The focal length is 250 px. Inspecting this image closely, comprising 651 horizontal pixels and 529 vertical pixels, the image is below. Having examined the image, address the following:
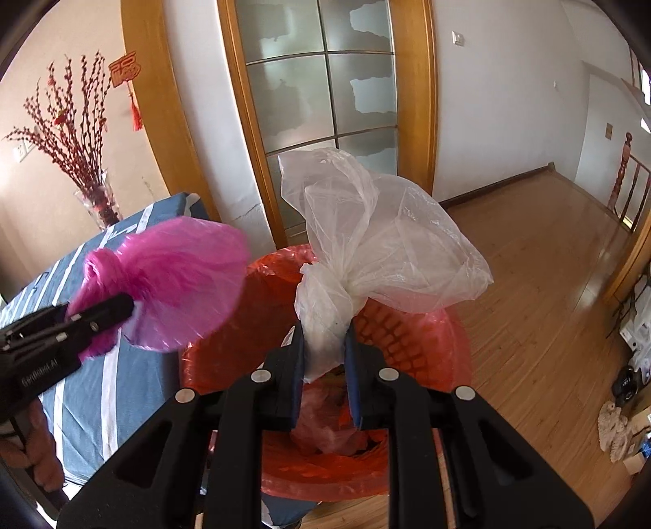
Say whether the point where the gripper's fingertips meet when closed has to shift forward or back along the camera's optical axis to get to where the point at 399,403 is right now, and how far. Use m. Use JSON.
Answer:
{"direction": "back", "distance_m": 0.067}

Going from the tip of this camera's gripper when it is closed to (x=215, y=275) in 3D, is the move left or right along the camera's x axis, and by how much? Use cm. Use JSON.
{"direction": "left", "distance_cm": 7.3}

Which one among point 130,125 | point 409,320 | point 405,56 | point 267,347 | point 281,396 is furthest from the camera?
point 405,56

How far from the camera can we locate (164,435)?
1.92 inches

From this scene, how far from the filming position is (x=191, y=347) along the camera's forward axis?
0.223 m

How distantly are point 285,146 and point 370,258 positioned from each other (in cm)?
129.5

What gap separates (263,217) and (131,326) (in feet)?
3.330

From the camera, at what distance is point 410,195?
140 millimetres

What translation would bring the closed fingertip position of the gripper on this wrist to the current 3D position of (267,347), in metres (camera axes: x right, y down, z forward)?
(-0.081, 0.077, 0.198)

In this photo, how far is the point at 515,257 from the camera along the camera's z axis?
4.071 ft

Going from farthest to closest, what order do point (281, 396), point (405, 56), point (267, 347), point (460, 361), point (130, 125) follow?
point (405, 56) > point (130, 125) > point (267, 347) > point (460, 361) > point (281, 396)

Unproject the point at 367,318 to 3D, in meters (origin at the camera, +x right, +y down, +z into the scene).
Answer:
(0.064, 0.080, 0.368)

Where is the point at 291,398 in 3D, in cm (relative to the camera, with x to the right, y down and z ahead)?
(-1.0, 4.1, 6.9)

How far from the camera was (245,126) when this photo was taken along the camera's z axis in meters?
0.817

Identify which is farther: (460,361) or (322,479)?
(460,361)

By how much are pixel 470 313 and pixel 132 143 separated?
5.305 feet

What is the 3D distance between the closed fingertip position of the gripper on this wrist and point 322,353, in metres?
0.023

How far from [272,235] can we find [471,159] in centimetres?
146.5

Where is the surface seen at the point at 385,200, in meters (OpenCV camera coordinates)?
(0.034, -0.036, 0.136)

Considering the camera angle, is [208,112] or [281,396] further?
[208,112]

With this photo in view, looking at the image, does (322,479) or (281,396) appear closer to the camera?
(281,396)

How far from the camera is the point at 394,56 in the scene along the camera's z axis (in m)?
1.065

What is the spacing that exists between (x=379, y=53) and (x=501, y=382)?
70.33 inches

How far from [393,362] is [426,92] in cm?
134.7

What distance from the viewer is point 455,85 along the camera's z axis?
1.046 metres

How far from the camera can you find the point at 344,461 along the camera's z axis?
0.186 meters

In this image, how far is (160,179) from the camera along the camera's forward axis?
0.795 metres
